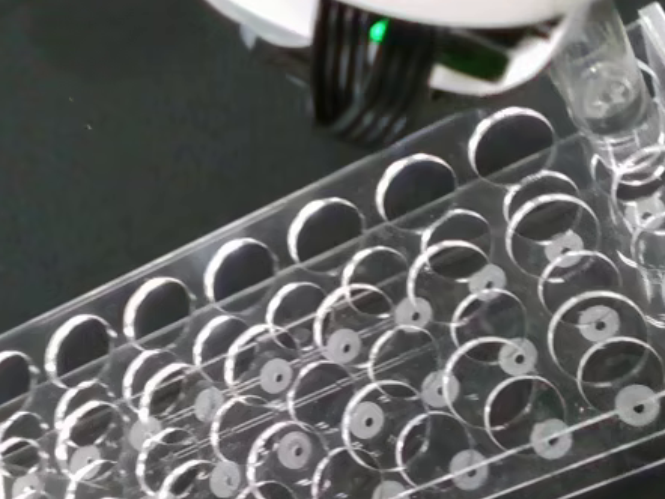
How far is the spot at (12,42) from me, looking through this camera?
about 395 mm
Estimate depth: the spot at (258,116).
about 328 mm
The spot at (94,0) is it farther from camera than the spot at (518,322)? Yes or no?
yes
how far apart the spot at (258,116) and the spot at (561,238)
about 123 mm
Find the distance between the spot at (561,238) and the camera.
about 258 mm
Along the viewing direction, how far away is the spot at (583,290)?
about 253 mm
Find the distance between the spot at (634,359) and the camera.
about 243 mm
